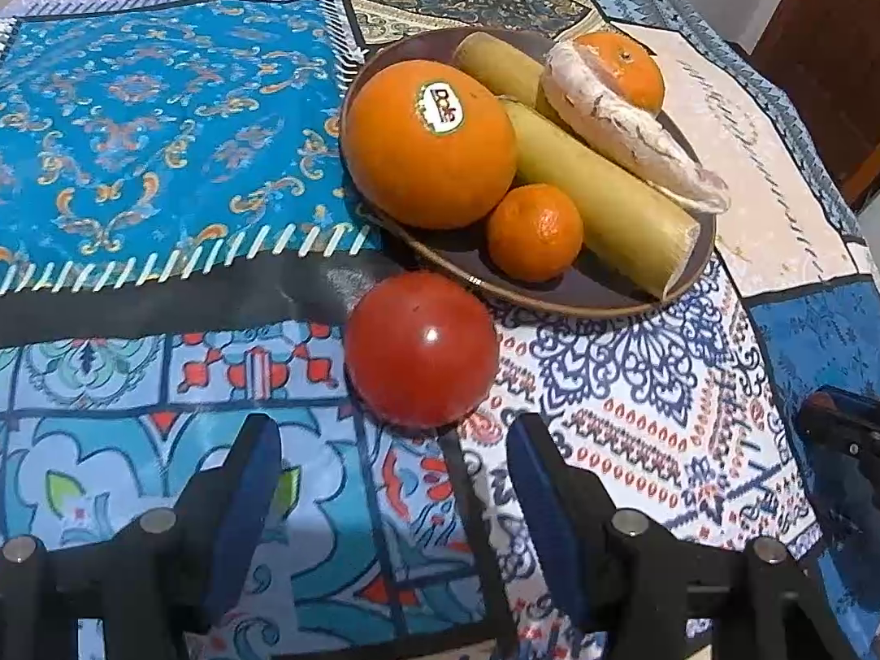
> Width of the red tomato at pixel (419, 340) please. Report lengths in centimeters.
Close to 4.7 cm.
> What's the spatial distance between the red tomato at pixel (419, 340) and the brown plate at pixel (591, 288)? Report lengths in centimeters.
I'd say 9.1 cm.
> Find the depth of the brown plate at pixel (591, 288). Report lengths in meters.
0.195 m from the camera.
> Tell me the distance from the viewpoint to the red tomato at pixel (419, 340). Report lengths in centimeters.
About 14.3 cm from the camera.
